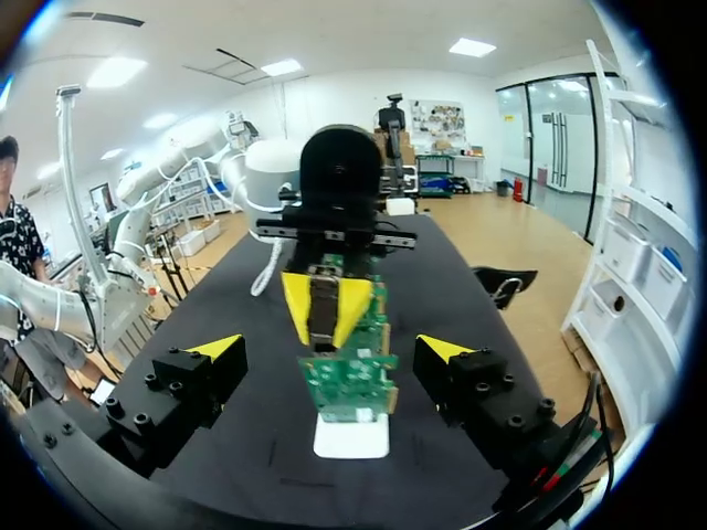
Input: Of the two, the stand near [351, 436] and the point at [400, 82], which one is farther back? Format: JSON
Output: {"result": "point at [400, 82]"}
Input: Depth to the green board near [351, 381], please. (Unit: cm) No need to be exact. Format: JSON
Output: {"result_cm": 15}
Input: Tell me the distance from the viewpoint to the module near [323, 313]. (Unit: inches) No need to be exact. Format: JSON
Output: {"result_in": 5}
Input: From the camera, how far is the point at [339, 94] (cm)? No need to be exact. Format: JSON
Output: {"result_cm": 344}
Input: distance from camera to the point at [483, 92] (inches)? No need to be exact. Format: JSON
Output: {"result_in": 118}
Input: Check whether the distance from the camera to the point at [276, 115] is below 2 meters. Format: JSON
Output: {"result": false}
